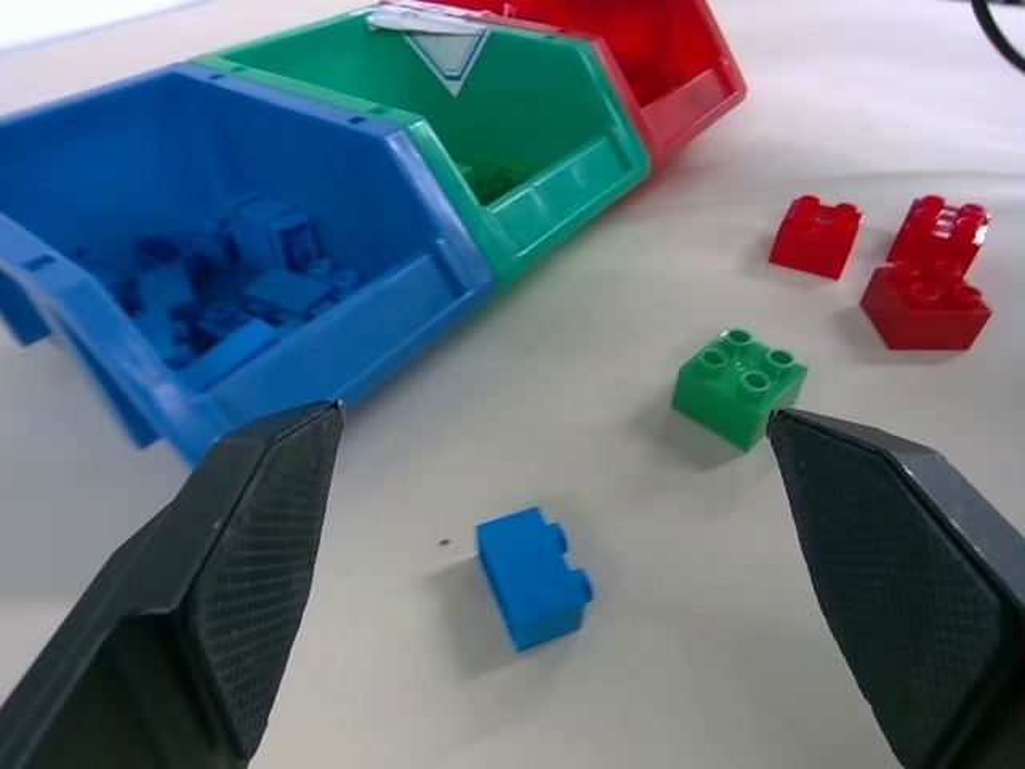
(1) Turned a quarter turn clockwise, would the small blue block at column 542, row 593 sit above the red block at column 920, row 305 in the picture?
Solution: Yes.
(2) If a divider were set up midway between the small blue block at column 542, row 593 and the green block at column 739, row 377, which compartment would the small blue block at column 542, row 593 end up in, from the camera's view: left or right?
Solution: Left.
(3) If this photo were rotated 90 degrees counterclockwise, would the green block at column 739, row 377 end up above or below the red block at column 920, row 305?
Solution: Below.
